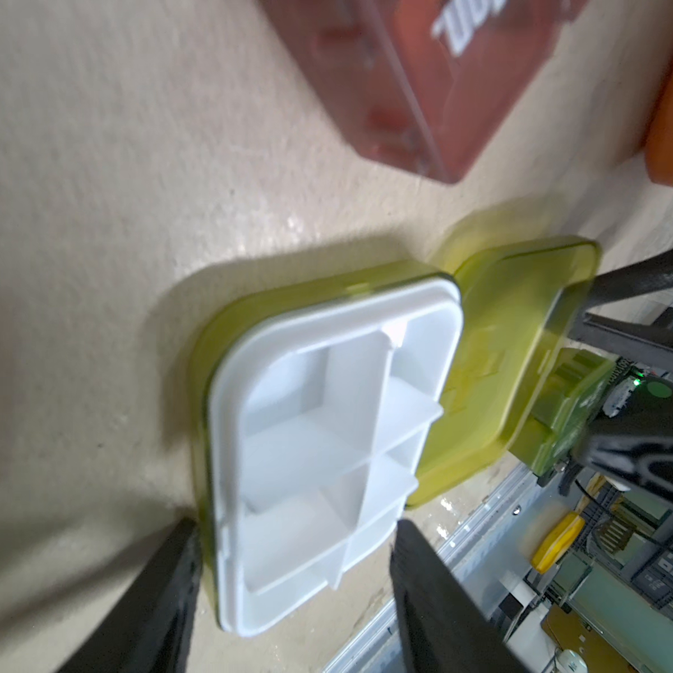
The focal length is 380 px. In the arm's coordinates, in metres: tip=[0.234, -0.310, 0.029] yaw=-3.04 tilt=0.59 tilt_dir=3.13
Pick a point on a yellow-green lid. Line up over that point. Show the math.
Yellow-green lid: at (508, 349)
Spot straight below the gripper: (300, 539)
Gap right in the picture ≈ 0.097 m
Gap up in the picture ≈ 0.014 m
Picture right, in the arm's axes = (cos(yaw), sin(yaw)) = (cos(-3.04), sin(-3.04)) = (-0.995, -0.101)
Picture up, in the arm's axes = (-sin(yaw), cos(yaw)) = (0.101, -0.995)
Move = gap right × picture right + gap up × picture up = 0.097 × (-0.995, -0.101) + 0.014 × (0.101, -0.995) = (-0.095, -0.024) m
Goal = tip + move = (0.234, -0.310) + (-0.095, -0.024) = (0.139, -0.334) m
Distance to move = √((-0.095)² + (-0.024)²) = 0.098 m
Lined up before the move (within 0.02 m)? 0.098 ≥ 0.02, so no
